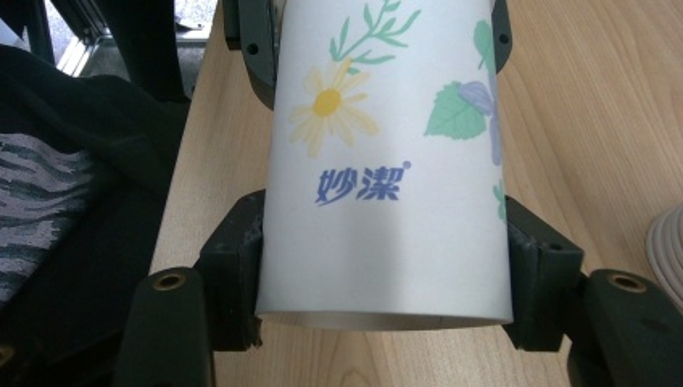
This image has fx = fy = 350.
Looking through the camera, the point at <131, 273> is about twenty-two centimetres away.
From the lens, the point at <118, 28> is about thirty-eight centimetres away.
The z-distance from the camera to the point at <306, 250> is six centimetres.
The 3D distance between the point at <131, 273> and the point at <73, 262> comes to three centimetres.
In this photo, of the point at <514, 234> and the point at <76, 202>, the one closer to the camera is the point at <514, 234>.
